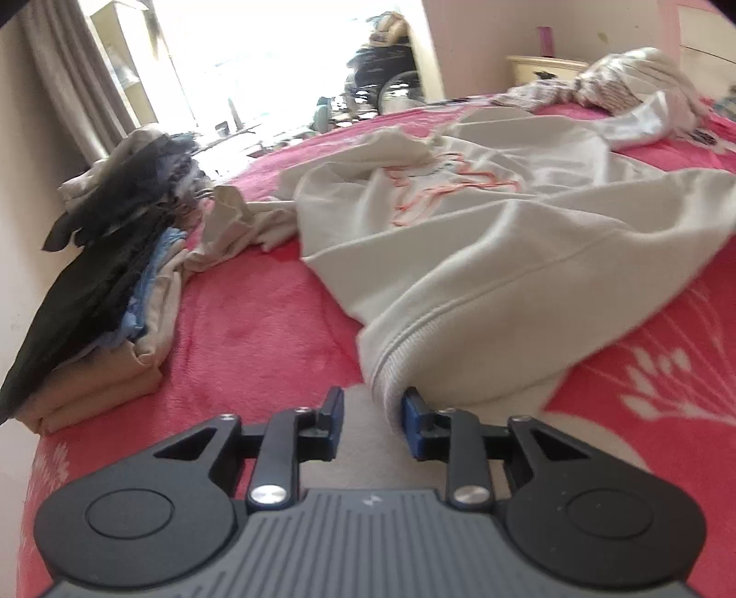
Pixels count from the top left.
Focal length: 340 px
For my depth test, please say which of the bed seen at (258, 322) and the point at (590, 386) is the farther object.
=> The bed seen at (258, 322)
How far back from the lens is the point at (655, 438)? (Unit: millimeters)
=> Roughly 126mm
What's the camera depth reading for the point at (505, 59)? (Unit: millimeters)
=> Roughly 1311mm
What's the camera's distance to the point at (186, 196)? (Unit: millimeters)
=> Roughly 509mm
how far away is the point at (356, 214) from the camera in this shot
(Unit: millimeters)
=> Roughly 339mm
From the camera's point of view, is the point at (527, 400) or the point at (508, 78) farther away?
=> The point at (508, 78)
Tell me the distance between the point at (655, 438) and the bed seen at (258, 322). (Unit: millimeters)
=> Roughly 296mm
